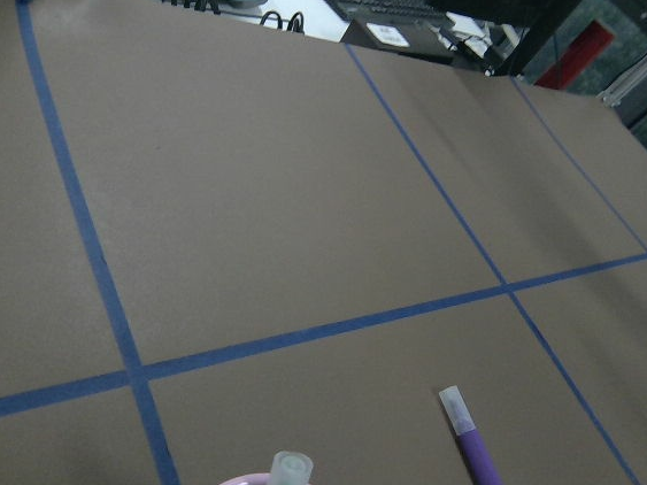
Range to the spot at pixel (547, 243) in cm? Round it. 67 centimeters
What distance separates the spot at pixel (201, 392) from the camera in cm? Round it. 33 centimeters
Tell me the distance from the viewpoint to the spot at pixel (600, 95). Answer in cm. Round it. 121 centimeters
Which one is closer to the lens, the spot at pixel (177, 81) or the spot at pixel (341, 471), in this image? the spot at pixel (341, 471)
How far into the scene is the spot at pixel (525, 432), counting from the camera in cm? Round it. 45 centimeters
Please determine how far apart the spot at pixel (525, 432) and the spot at pixel (341, 471) are. Answer in cm. Round it. 19 centimeters
How far apart, point to point, are the spot at pixel (177, 81) and the spot at pixel (547, 243) in cm? Round it. 47 centimeters
